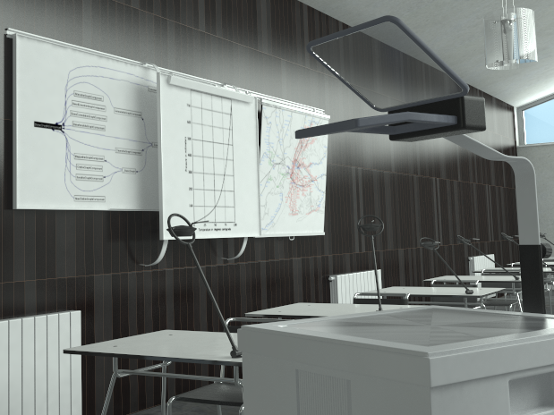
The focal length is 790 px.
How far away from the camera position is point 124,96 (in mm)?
5041

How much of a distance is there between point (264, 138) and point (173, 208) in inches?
57.0

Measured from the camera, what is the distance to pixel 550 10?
31.5ft

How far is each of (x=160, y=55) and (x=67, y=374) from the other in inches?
88.4

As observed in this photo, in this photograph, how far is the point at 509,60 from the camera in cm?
554

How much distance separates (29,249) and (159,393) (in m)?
1.49

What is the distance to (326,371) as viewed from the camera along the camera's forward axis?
1.38 metres

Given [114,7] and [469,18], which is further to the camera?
[469,18]

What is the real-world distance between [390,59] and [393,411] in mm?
636

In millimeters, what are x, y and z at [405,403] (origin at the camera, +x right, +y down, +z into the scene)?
(196, 299, 1232)

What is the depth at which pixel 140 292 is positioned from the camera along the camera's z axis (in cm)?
515

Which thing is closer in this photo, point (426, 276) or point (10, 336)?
point (10, 336)

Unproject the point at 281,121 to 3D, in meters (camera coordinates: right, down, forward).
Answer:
(0.04, -0.72, 6.55)

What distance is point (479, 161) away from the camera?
39.6ft

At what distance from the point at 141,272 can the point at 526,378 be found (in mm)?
3981

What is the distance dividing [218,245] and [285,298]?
108 centimetres

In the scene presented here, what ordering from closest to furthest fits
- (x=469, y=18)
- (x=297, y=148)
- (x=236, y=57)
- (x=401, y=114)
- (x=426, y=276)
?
(x=401, y=114), (x=236, y=57), (x=297, y=148), (x=469, y=18), (x=426, y=276)

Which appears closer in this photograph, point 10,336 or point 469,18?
point 10,336

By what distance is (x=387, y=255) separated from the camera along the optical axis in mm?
8760

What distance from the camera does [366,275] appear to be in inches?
316

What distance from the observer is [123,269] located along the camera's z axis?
5.01 metres

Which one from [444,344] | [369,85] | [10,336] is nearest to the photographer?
[444,344]

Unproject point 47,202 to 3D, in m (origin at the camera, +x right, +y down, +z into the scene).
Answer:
(-1.28, -0.03, 4.43)
